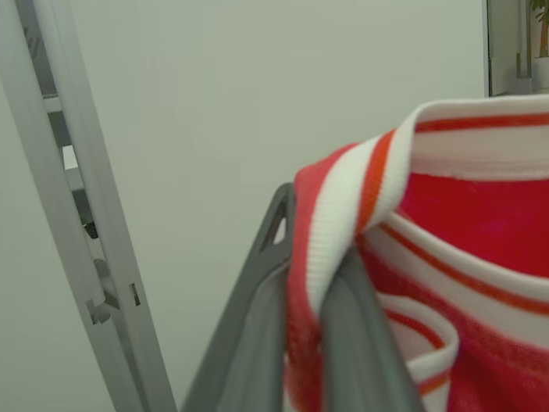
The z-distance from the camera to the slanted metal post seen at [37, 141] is 0.437m.
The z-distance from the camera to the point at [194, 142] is 0.544m.
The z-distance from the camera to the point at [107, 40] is 0.453m.
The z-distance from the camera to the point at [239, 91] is 0.568m.
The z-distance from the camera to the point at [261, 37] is 0.570m.
